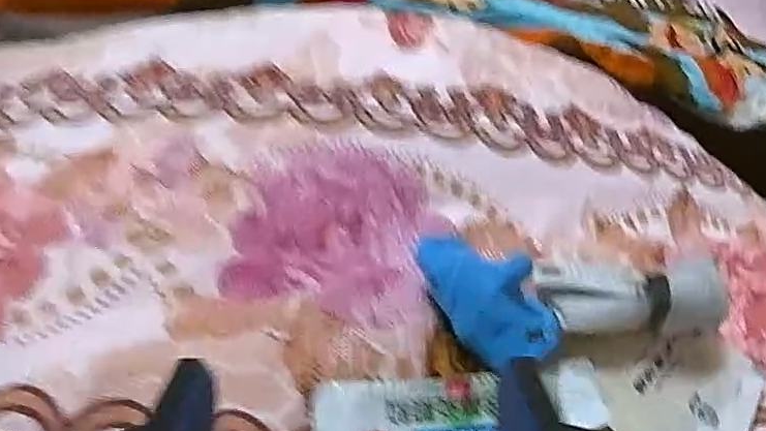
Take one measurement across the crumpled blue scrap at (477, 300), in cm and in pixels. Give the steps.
Real size ≈ 2.6 cm
Edge pixels: (441, 317), (531, 276)
Apparent size = √((531 − 441)² + (317 − 276)²) = 99 px
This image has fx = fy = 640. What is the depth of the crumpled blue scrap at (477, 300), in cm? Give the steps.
Distance = focal length × real size ÷ apparent size = 640 × 2.6 ÷ 99 = 16.8 cm
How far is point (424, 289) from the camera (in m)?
0.18
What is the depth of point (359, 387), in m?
0.15
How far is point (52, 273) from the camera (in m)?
0.17
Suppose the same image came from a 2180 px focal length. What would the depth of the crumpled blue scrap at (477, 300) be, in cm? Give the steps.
Distance = focal length × real size ÷ apparent size = 2180 × 2.6 ÷ 99 = 57.3 cm
